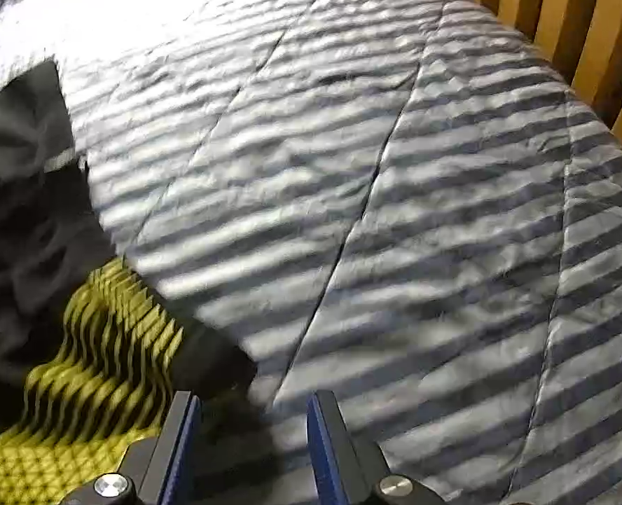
depth of the bedspread seen at (460,226)
=> Approximately 20.4 centimetres.
Using depth, how far is the bedspread seen at (460,226) from point (386,22)?
=> Approximately 20.1 centimetres.
Out of point (368,132) and point (567,55), which is closer in?
=> Point (368,132).
What distance is point (262,210) from the camera at?
=> Approximately 21.7 centimetres.
I'd like to know the distance between point (465,198) and point (273,122).
=> Approximately 11.8 centimetres.
